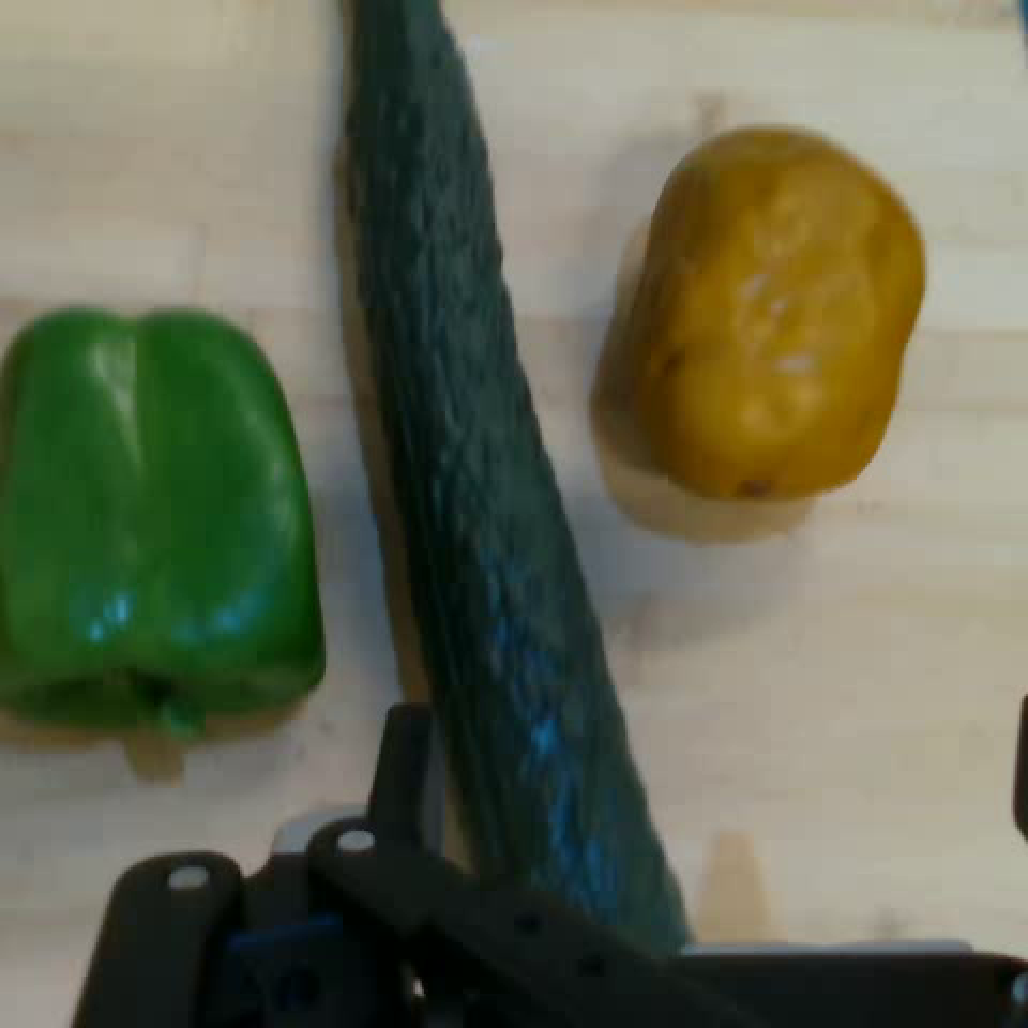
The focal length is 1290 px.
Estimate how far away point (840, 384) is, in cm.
27.2
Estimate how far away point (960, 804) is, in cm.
29.2
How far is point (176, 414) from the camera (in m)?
0.246
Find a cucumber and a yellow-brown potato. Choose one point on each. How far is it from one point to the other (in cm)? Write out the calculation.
Cucumber: at (493, 534), depth ~ 26.3 cm
Yellow-brown potato: at (767, 309), depth ~ 27.2 cm
Gap across the image ~ 7.4 cm
Depth gap = 27.2 - 26.3 = 0.9 cm
Total distance = sqrt(gap across the image**2 + depth gap**2) = sqrt(7.4**2 + 0.9**2) = 7.5 cm
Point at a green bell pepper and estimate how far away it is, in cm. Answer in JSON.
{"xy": [148, 525], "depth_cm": 23.6}
